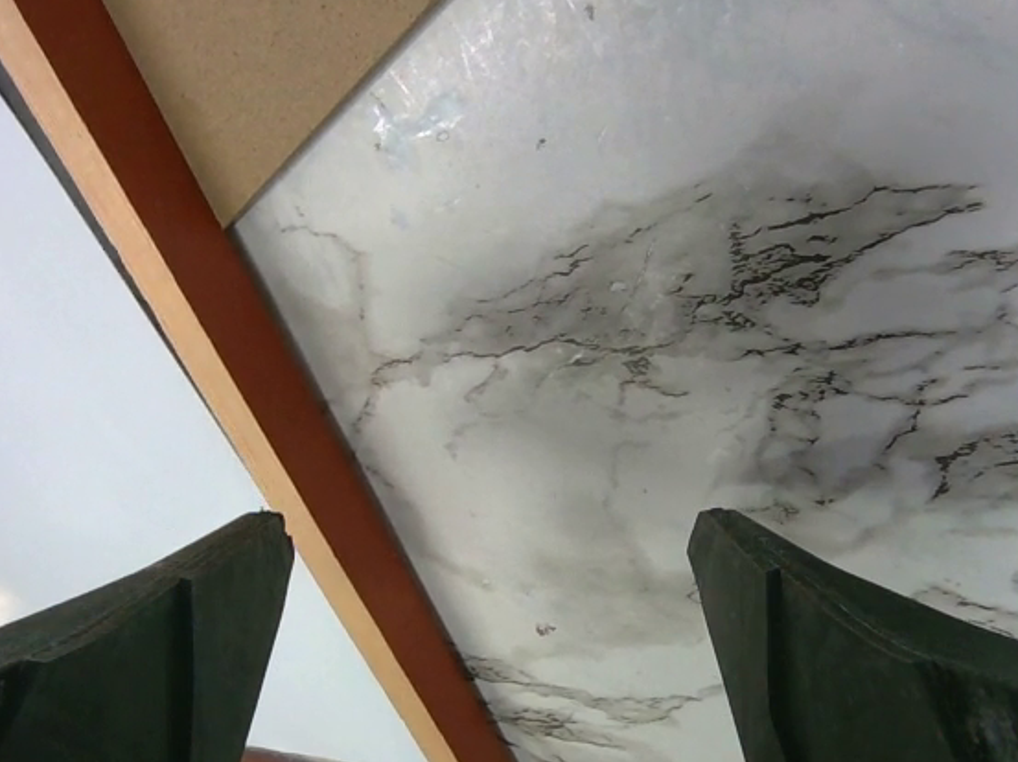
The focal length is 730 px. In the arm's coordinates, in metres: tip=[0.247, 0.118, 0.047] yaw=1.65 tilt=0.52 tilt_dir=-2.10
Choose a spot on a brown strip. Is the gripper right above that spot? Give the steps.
Brown strip: at (56, 39)
Where the gripper would land: (555, 440)
Gap right in the picture ~ -0.100 m
Gap up in the picture ~ 0.086 m
Picture right, in the arm's axes = (cos(yaw), sin(yaw)) = (cos(1.65), sin(1.65)) = (-0.079, 0.997)
Picture up, in the arm's axes = (-sin(yaw), cos(yaw)) = (-0.997, -0.079)
Move = gap right * picture right + gap up * picture up = -0.100 * (-0.079, 0.997) + 0.086 * (-0.997, -0.079) = (-0.078, -0.106) m
Target = tip + move = (0.247, 0.118) + (-0.078, -0.106) = (0.169, 0.012) m
Length of the move = sqrt((-0.078)**2 + (-0.106)**2) = 0.132 m
Lined up (within 0.02 m)? 0.132 >= 0.02, so no
